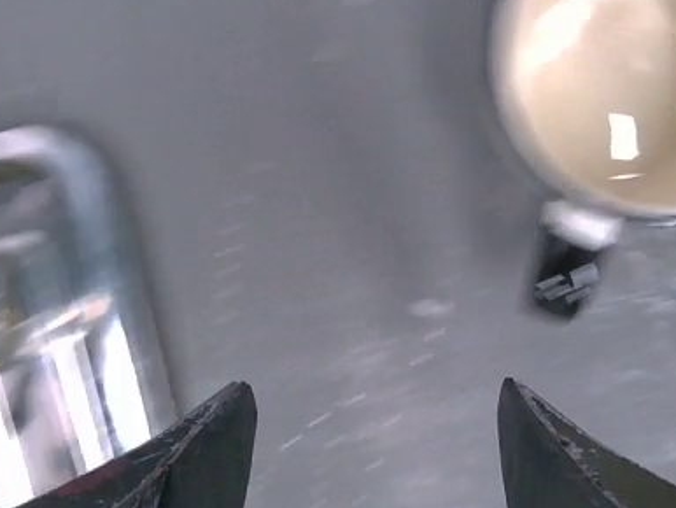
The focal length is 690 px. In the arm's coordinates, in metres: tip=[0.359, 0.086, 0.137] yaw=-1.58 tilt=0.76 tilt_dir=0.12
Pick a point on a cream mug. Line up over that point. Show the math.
Cream mug: pixel (671, 53)
Going straight down, the gripper lands at: (419, 317)
Offset right in the picture ≈ 0.091 m
Offset up in the picture ≈ 0.100 m
Picture right, in the arm's axes = (cos(yaw), sin(yaw)) = (cos(-1.58), sin(-1.58)) = (-0.009, -1.000)
Picture up, in the arm's axes = (-sin(yaw), cos(yaw)) = (1.000, -0.009)
Move = offset right × picture right + offset up × picture up = 0.091 × (-0.009, -1.000) + 0.100 × (1.000, -0.009) = (0.099, -0.092) m
Target = tip + move = (0.359, 0.086) + (0.099, -0.092) = (0.458, -0.006) m
Distance to move = √(0.099² + (-0.092)²) = 0.135 m
Lined up before moving (within 0.02 m)? 0.135 ≥ 0.02, so no
